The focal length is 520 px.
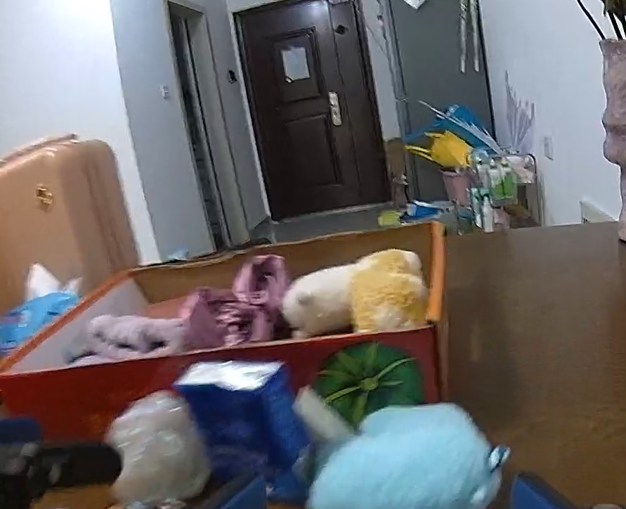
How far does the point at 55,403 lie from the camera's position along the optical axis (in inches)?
12.88

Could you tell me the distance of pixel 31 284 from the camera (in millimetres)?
549

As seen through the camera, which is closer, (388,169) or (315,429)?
(315,429)

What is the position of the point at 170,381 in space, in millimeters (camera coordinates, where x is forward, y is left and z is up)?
(295, 86, -72)

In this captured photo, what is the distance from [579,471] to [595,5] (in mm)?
1257

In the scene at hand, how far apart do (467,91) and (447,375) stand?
2.851 metres

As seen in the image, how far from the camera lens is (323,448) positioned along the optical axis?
250 mm

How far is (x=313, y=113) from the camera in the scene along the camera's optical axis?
15.536 ft

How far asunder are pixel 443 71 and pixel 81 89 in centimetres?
206.8

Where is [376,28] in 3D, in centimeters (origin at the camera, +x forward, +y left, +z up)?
(442.0, -49.6, 207.5)

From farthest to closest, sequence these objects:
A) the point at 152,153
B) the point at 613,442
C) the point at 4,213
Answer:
the point at 152,153
the point at 4,213
the point at 613,442

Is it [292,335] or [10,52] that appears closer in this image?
[292,335]

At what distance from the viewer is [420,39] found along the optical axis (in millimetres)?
2832

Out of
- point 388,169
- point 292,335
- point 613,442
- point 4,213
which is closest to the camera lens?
point 613,442

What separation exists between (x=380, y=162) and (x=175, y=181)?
2.109 metres

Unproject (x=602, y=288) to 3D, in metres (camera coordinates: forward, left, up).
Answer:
(0.419, -0.259, -0.023)

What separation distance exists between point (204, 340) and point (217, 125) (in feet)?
12.841

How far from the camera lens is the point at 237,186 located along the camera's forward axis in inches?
169.77

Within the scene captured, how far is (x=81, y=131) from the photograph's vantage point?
109.41 inches

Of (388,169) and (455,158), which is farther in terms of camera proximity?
(388,169)

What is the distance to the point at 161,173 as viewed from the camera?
313.5cm

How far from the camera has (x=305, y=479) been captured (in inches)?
9.39

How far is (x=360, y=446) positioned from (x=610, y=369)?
0.186 meters
